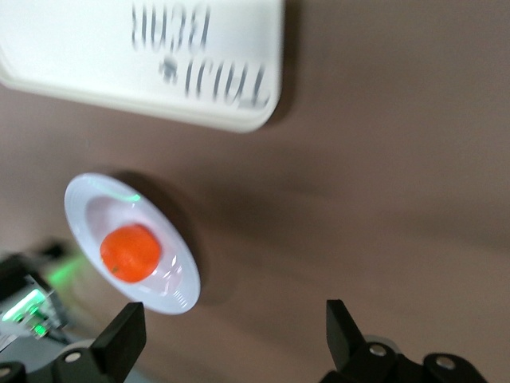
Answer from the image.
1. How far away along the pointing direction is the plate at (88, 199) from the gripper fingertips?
Close to 229 mm.
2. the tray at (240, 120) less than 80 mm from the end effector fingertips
no
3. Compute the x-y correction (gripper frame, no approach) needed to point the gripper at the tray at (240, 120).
Aligning the claw with the tray at (240, 120) in the gripper's frame takes 2 mm to the left and 109 mm up.
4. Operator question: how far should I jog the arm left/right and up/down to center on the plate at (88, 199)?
You'd go 199 mm to the left and 25 mm up.
